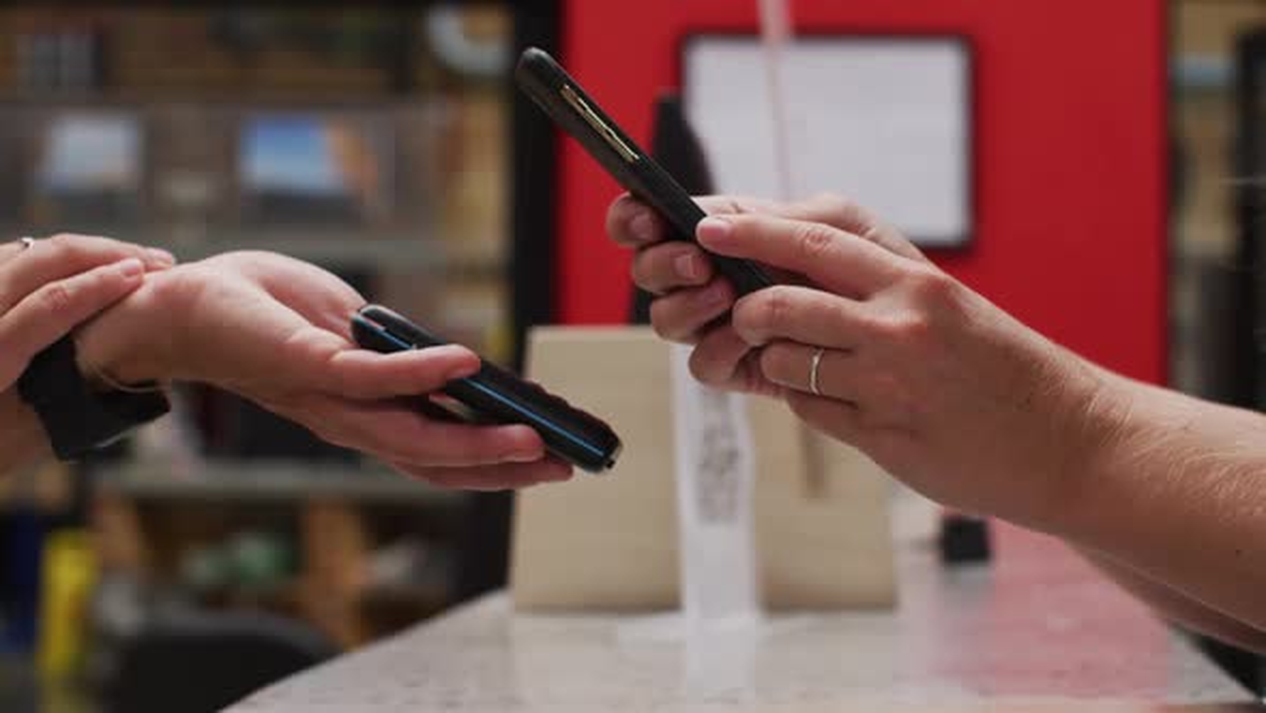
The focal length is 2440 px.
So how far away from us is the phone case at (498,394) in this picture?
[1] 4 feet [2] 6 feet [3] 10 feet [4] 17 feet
1
